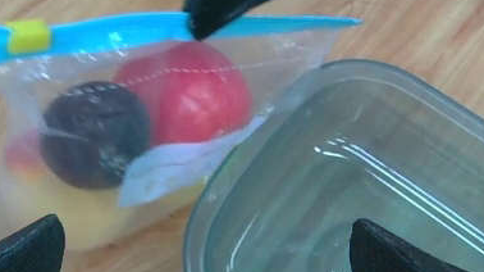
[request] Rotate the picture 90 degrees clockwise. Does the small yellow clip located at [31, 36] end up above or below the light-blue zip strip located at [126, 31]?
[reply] Above.
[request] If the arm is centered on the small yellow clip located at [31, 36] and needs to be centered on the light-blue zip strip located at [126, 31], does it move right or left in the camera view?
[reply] Right.
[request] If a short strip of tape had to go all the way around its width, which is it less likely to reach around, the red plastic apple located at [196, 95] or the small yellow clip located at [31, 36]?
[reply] The red plastic apple.
